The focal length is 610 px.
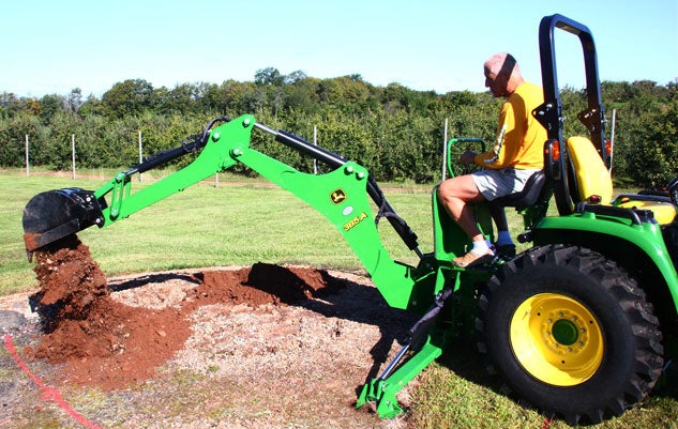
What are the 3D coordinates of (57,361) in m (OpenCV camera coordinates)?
(-2.24, 1.17, 4.88)

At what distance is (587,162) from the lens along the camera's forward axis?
13.0ft

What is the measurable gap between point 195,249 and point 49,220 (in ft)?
18.1

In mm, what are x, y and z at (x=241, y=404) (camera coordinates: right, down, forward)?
(-651, 1273, 4090)

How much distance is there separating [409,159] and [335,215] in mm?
20372

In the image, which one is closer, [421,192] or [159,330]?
[159,330]

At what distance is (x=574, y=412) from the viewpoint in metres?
3.61

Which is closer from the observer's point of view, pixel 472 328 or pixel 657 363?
pixel 657 363

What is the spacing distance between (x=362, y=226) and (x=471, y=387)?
4.75ft

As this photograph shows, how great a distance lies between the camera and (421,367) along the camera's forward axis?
13.5 ft

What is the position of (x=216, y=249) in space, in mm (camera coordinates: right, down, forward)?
(-2019, 584, 10125)

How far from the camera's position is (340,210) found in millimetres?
4801

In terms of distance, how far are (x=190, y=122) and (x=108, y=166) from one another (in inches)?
192

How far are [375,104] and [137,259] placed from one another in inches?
1779

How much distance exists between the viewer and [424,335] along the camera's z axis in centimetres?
443

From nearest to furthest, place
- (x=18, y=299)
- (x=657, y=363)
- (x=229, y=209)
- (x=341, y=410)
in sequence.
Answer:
(x=657, y=363) → (x=341, y=410) → (x=18, y=299) → (x=229, y=209)

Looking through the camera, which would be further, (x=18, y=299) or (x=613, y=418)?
(x=18, y=299)

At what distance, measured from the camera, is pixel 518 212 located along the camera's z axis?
178 inches

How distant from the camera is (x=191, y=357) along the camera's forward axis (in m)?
4.87

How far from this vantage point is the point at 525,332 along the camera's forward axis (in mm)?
3914

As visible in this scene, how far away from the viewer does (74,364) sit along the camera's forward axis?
4.80 meters

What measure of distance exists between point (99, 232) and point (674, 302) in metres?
11.1

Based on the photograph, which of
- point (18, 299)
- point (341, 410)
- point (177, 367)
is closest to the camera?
point (341, 410)
